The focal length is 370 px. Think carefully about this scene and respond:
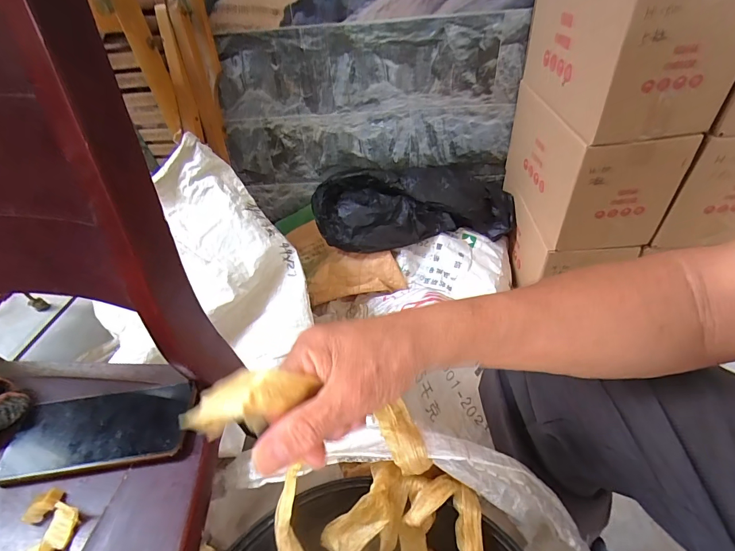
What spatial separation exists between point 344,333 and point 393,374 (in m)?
0.038

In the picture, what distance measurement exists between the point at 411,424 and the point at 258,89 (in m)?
0.871

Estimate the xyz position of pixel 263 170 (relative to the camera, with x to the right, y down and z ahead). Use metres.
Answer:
(-0.297, -0.302, 1.073)

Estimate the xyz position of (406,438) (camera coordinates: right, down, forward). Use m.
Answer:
(0.033, 0.139, 0.319)

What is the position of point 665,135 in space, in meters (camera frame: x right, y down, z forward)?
(0.510, -0.239, 0.640)

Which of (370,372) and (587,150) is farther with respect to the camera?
(587,150)

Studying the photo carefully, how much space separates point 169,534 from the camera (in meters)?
0.297

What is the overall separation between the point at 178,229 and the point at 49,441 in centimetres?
48.0

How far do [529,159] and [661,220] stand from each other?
0.305 metres

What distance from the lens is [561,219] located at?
78.5 cm

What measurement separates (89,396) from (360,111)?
2.732ft

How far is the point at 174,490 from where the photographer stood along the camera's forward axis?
0.320 m

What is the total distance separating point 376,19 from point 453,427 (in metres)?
0.834

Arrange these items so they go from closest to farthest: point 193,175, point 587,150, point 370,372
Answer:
point 370,372
point 587,150
point 193,175

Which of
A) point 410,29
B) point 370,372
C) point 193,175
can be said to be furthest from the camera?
point 410,29

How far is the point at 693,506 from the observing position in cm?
29.4

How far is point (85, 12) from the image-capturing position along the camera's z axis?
22.2 centimetres

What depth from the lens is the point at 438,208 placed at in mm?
999

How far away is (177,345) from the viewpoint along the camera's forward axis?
346 millimetres

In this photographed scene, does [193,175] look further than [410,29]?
No

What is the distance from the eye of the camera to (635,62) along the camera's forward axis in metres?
0.572

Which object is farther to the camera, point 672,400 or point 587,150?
point 587,150

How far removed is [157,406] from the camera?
366mm
